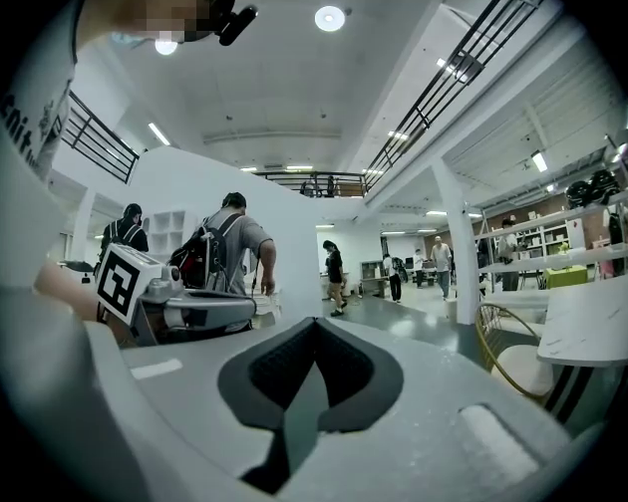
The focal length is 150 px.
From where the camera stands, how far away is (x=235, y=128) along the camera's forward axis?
3.976m

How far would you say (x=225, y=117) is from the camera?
3426 mm

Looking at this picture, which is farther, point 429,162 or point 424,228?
point 424,228

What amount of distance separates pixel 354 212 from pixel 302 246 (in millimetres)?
2357

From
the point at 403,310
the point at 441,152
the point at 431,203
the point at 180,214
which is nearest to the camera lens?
the point at 441,152

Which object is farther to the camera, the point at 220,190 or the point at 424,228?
the point at 424,228

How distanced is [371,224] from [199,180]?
16.127 feet

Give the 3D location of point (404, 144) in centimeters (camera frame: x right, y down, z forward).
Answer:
(184.3, -215.1, 240.6)

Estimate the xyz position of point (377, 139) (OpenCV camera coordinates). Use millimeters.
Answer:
(2524, -4404, 4899)

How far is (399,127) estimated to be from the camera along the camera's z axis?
2.267 meters

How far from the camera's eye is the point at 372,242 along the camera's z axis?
493.3cm

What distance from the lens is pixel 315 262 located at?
6.859 ft

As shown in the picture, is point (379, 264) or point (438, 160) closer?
point (438, 160)

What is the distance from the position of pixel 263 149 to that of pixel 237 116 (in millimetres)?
1744

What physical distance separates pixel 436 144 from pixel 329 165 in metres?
5.587

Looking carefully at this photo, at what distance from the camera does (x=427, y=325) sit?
5.593 ft

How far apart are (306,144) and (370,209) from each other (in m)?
3.764

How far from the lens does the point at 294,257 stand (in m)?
2.048

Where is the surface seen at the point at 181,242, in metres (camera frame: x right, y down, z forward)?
(-1.826, -0.104, 1.696)

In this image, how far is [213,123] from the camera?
352.2 cm

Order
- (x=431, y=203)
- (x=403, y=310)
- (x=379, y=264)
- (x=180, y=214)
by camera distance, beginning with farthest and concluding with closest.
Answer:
1. (x=379, y=264)
2. (x=431, y=203)
3. (x=403, y=310)
4. (x=180, y=214)

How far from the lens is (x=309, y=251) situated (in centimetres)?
209.6

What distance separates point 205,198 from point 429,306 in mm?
4688
